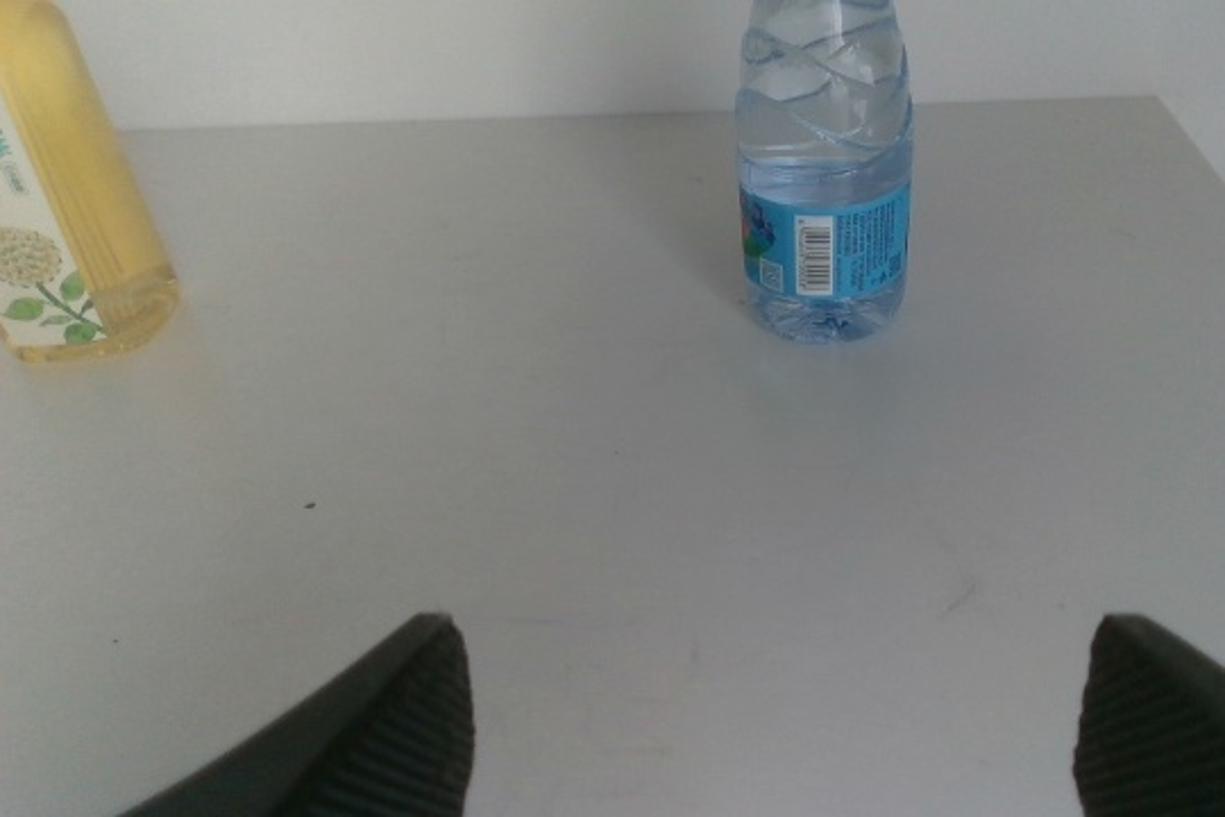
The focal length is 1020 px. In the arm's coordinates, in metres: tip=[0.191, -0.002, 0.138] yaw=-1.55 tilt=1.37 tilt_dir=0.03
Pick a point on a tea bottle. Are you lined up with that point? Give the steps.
Tea bottle: at (64, 205)
Where the gripper would land, going straight down: below the picture
Gap right in the picture: about -0.263 m
Gap up in the picture: about 0.293 m
Picture right, in the arm's axes = (cos(yaw), sin(yaw)) = (cos(-1.55), sin(-1.55)) = (0.021, -1.000)
Picture up, in the arm's axes = (-sin(yaw), cos(yaw)) = (1.000, 0.021)
Move = gap right * picture right + gap up * picture up = -0.263 * (0.021, -1.000) + 0.293 * (1.000, 0.021) = (0.287, 0.269) m
Target = tip + move = (0.191, -0.002) + (0.287, 0.269) = (0.478, 0.267) m
Distance to move = sqrt(0.287^2 + 0.269^2) = 0.393 m
Lined up (within 0.02 m)? 0.393 >= 0.02, so no
